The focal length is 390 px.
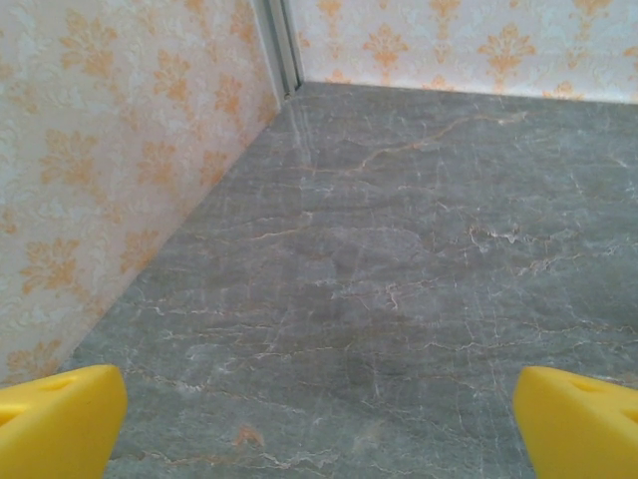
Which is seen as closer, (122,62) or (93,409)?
(93,409)

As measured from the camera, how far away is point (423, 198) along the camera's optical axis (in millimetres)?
362

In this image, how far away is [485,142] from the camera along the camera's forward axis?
39.8cm

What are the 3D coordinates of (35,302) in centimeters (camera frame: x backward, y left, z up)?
(-33.1, 23.8, -5.3)

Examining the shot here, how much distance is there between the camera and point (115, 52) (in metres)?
0.348

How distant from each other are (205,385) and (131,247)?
0.656 feet

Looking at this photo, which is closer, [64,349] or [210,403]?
[210,403]

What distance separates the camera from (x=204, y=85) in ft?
1.490

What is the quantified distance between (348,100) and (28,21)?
0.332 meters

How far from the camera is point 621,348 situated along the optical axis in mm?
244

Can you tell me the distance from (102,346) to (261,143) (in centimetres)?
27.6

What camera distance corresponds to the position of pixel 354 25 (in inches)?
19.62

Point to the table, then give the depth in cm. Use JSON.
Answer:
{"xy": [299, 130], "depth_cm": 47.3}

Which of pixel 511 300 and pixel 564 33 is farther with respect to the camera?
pixel 564 33

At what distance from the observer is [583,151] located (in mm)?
366

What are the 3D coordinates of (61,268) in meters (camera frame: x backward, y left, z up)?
(-0.346, 0.225, -0.025)

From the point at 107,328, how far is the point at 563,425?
13.18 inches

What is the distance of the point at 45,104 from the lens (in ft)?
1.004
